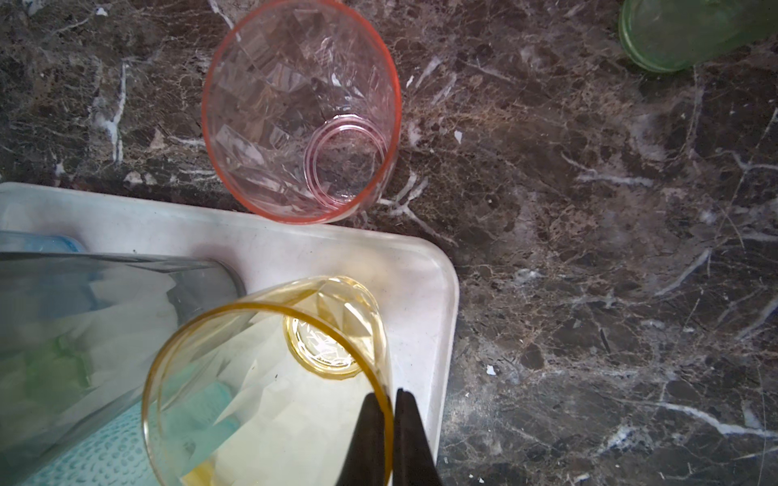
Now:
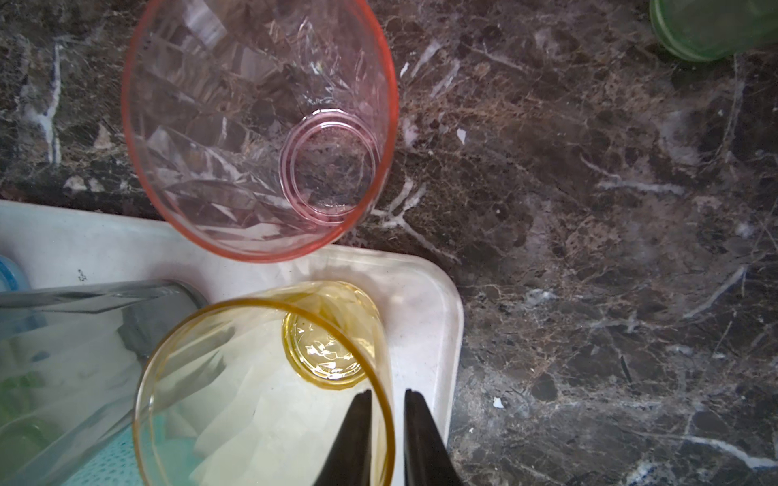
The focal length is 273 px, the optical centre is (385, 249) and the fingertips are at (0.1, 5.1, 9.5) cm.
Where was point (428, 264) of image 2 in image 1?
[429, 245]
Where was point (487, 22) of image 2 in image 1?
[480, 41]
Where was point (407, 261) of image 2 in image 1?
[410, 242]
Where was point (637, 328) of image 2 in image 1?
[614, 304]
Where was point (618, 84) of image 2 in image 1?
[593, 92]
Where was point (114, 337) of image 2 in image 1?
[165, 298]
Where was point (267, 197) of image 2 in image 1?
[294, 186]
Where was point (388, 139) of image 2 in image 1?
[393, 137]
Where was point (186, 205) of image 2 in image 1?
[241, 186]
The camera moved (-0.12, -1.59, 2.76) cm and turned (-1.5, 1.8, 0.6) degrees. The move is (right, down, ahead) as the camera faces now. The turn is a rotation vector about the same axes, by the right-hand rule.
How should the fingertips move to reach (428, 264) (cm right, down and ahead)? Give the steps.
Same point in image 1: (429, 245)
Lens distortion: small, but non-square pixels can throw off triangulation
Depth ≈ 15.5 cm
Right of the camera = (x − centre x) × depth / focal length = (428 − 385) × 15.5 / 273 = 2.4 cm
Down from the camera = (y − centre y) × depth / focal length = (264 − 249) × 15.5 / 273 = 0.9 cm
From the fingertips = (right, down, depth) − fingertips = (2.4, 0.9, 15.5) − (0.1, 5.1, 9.5) = (2.3, -4.2, 6.0) cm
If I closed now, would that point be between the fingertips? no
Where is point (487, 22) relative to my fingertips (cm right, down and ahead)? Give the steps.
Same point in image 1: (480, 41)
Lens distortion: small
With the camera's turn undone = (480, 41) rotated by (1.5, -1.8, -0.6) degrees = (470, 31)
Parallax in x = 470 − 487 = -17 px
Pixels from centre = 470 − 385 = 85 px
Depth = (focal length × move right − pixels from centre × move ahead) / parallax = (273 × (-0.12) − 85 × 2.76) / (-17) = (-32.76 − 234.6) / (-17) = -267.36 / (-17) = 15.7 cm
Right of the camera ≈ 5.9 cm
Down from the camera ≈ -12.2 cm
From the fingertips = (right, down, depth) − fingertips = (5.9, -12.2, 15.7) − (0.1, 5.1, 9.5) = (5.8, -17.3, 6.2) cm
If I closed now, would that point be between the fingertips? no
